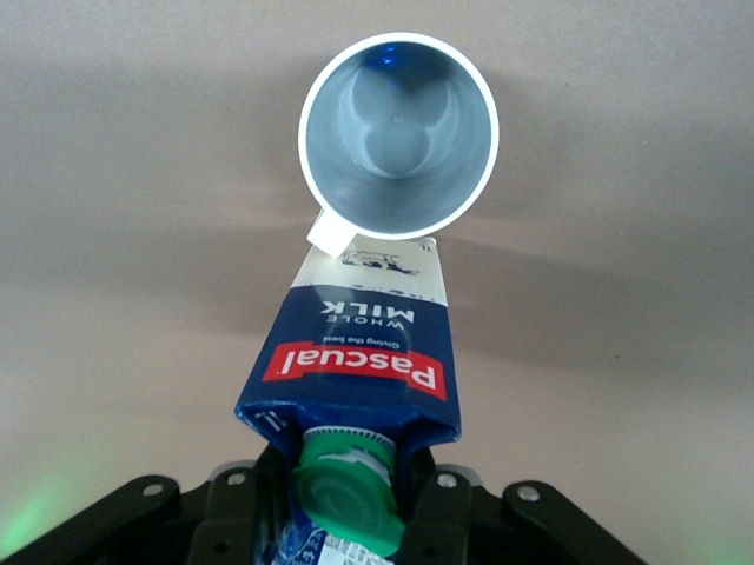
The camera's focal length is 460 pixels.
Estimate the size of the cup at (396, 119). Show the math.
True size ≈ 8.2 cm
Opposite edges: (387, 33), (409, 238)
Apparent size = √((409 − 387)² + (238 − 33)²) = 206 px
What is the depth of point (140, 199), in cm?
30.0
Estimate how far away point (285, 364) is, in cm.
14.3
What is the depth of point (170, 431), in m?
0.392
